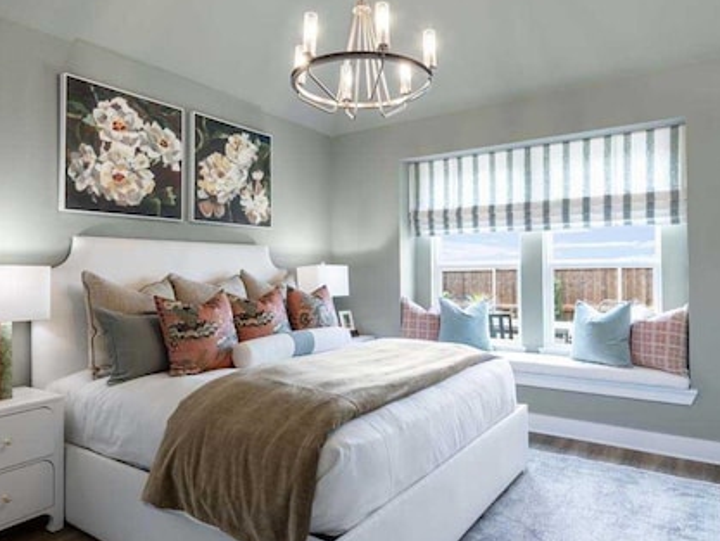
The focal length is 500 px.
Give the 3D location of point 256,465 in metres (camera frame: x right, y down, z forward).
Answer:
(-0.34, 0.64, 1.65)

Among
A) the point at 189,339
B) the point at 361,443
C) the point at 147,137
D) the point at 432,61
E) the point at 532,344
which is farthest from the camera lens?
the point at 532,344

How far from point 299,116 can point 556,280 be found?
2.61 metres

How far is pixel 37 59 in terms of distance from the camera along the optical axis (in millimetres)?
2786

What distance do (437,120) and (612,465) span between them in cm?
291

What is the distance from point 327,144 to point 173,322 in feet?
9.28

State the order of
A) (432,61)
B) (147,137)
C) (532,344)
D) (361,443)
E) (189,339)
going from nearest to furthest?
(361,443) < (432,61) < (189,339) < (147,137) < (532,344)

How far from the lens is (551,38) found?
337 cm

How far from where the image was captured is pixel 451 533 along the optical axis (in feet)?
7.01

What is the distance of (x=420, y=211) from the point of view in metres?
4.55

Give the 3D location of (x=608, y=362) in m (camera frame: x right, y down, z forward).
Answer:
(1.75, 0.64, 3.47)

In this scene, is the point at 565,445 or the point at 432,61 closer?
the point at 432,61

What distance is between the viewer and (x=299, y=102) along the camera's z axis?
431 centimetres

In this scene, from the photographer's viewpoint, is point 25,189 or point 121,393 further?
point 25,189

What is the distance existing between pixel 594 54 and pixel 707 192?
3.85ft

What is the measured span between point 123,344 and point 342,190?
9.13 feet

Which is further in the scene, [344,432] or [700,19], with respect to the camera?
[700,19]

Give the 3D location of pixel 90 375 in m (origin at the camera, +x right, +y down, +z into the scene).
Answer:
(-1.41, 0.55, 2.66)

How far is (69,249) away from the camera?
2.93 meters

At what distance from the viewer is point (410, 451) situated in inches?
74.2

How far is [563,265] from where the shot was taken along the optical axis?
3.95m

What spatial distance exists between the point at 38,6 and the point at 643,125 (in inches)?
148

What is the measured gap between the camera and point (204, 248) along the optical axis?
358cm
